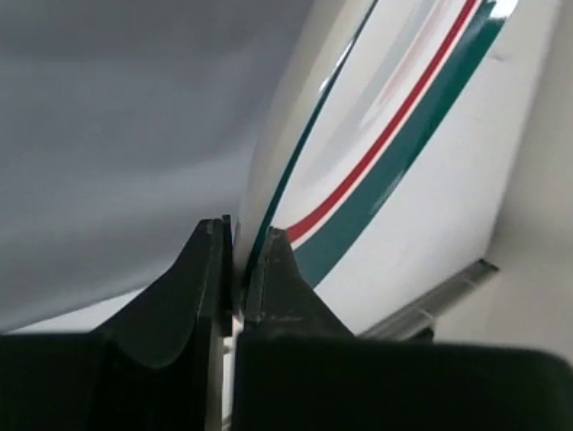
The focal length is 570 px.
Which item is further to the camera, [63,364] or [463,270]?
[463,270]

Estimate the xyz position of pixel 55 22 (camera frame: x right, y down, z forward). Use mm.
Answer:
(-91, -76, 217)

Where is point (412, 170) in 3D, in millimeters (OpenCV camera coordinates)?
(112, -41, 509)

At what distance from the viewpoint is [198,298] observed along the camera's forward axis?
9.5 cm

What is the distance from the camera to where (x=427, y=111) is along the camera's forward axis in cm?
23.8

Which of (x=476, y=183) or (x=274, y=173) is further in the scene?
(x=476, y=183)

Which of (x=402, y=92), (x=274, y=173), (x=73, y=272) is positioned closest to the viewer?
(x=274, y=173)

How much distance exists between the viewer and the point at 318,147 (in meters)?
0.181

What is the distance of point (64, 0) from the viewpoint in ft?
0.708

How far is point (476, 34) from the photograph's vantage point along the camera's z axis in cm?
23.2

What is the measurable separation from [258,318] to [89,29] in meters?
0.185

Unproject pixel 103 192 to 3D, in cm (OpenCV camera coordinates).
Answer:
(-8.8, -1.1, 27.0)

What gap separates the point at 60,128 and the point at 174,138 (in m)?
0.064

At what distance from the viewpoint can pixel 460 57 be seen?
0.765ft

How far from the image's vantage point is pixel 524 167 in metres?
0.759

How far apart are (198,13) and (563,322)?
716mm

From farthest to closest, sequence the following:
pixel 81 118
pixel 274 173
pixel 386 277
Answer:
pixel 386 277
pixel 81 118
pixel 274 173

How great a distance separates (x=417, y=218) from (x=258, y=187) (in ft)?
1.502

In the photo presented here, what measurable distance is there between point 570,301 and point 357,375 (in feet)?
2.767

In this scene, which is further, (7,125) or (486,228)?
(486,228)

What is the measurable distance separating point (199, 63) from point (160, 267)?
113 millimetres

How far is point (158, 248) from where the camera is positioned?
1.010 ft

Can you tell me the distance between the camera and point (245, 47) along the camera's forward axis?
0.298 metres
